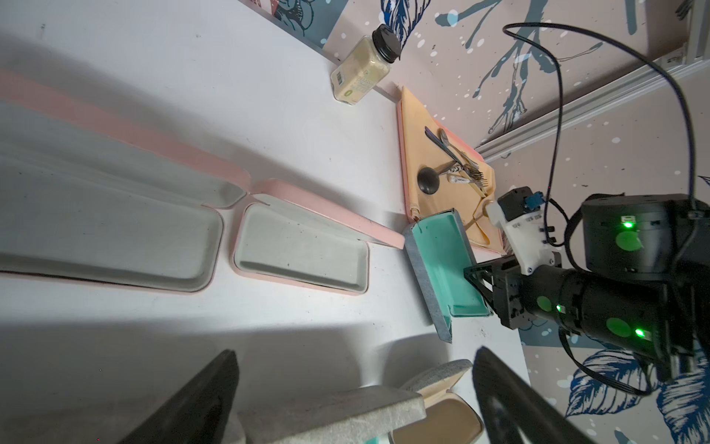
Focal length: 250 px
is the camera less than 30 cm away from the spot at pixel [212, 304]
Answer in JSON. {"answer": true}
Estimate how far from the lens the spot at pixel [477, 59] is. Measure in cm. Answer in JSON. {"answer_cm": 50.2}
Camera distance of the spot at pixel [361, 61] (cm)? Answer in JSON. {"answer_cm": 33.4}
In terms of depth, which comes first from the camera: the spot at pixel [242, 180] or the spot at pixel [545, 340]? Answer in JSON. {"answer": "spot at pixel [242, 180]"}
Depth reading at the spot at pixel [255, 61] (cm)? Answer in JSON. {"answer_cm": 30.6}
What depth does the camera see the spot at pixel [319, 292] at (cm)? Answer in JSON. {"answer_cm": 28.2}
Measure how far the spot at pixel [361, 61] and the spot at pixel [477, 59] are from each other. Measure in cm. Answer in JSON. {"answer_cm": 31.0}
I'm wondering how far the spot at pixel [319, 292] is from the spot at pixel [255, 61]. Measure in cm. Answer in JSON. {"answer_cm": 27.3}
